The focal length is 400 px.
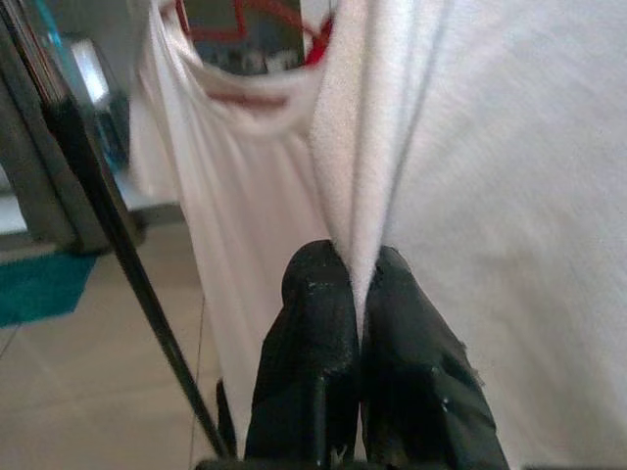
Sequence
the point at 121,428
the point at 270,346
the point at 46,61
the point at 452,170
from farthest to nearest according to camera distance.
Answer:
the point at 121,428 > the point at 46,61 > the point at 452,170 > the point at 270,346

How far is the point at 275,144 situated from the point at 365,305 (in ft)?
1.100

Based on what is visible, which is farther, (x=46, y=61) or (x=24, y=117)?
(x=24, y=117)

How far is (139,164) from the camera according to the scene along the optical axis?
0.542 metres

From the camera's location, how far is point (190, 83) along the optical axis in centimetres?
41.2

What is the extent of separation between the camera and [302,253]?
7.4cm

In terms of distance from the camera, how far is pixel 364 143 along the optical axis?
0.075 meters

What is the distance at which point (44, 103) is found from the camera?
1.189 ft

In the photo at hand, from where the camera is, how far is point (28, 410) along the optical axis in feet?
2.978

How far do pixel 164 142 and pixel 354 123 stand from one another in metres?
0.466

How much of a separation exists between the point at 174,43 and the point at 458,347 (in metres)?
0.429

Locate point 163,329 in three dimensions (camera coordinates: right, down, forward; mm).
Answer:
(-206, 125, 539)

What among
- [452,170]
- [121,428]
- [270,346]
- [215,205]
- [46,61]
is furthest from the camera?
[121,428]

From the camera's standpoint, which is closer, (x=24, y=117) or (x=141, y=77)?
(x=141, y=77)

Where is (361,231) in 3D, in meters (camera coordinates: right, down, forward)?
(0.008, -0.001, 0.073)

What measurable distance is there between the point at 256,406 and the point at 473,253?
65mm

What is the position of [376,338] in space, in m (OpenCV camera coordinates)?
(0.010, 0.016, 0.065)

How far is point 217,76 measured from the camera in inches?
15.47

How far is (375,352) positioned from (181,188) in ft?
1.553

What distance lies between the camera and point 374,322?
0.066m

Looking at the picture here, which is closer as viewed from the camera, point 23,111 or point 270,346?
point 270,346

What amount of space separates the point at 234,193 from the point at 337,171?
40.2cm

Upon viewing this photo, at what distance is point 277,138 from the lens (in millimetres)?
381
